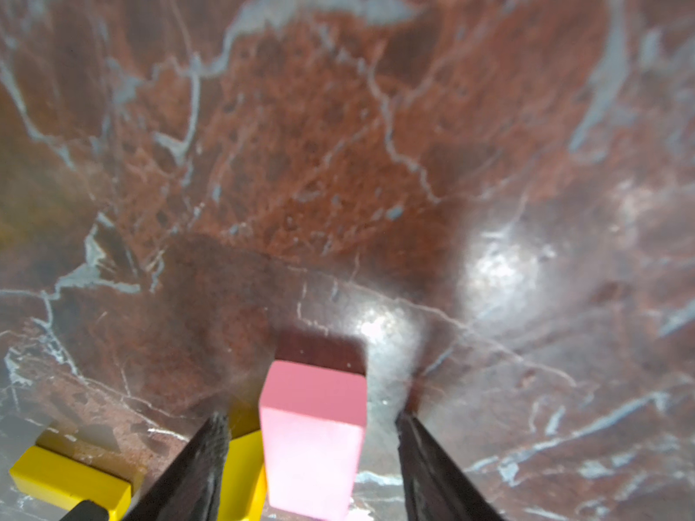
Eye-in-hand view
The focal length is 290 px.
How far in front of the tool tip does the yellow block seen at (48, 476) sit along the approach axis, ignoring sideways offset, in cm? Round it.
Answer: 3
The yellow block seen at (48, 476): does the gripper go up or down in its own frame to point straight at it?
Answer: down
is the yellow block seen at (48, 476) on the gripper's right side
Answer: no
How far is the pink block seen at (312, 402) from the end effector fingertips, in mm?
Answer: 20
